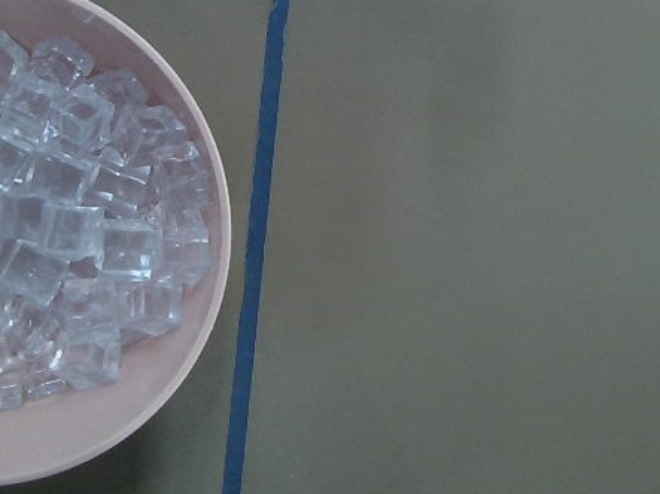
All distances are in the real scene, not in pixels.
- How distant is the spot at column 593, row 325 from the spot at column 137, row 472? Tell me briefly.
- I get 26.3cm.
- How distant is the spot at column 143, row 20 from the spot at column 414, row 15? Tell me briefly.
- I get 14.4cm.
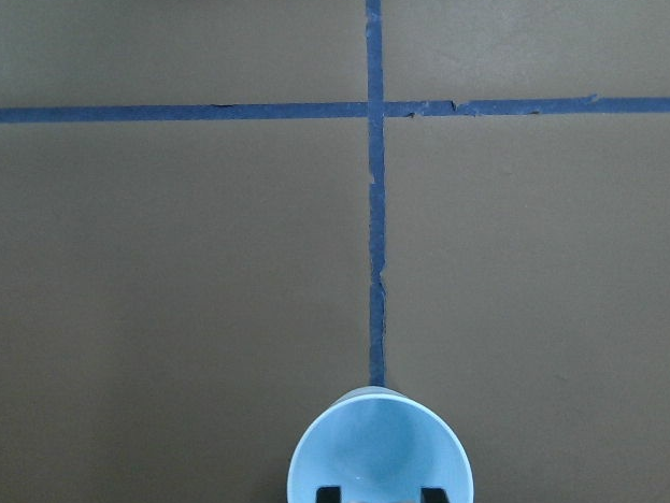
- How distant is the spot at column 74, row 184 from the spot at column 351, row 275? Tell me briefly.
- I get 18.1cm.
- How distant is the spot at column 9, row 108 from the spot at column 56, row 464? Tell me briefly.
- I get 22.3cm.
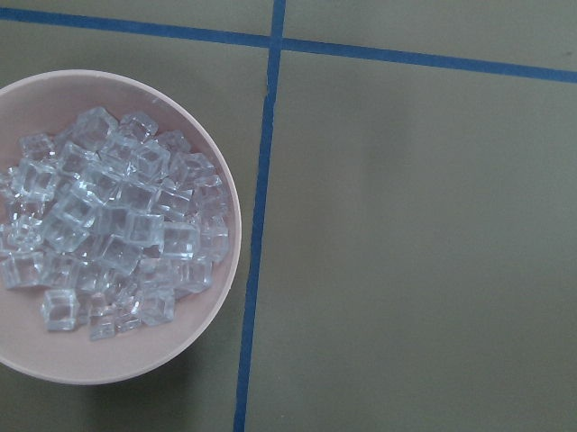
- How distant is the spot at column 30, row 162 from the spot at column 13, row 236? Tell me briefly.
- I get 5.6cm.
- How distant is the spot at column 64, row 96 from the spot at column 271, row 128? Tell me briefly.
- I get 16.0cm.
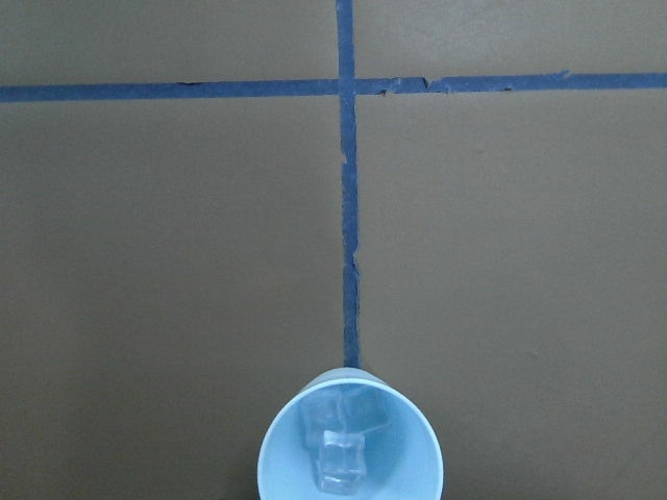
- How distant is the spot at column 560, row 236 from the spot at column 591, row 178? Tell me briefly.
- I get 4.1cm.
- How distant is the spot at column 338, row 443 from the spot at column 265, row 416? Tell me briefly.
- I get 4.5cm.
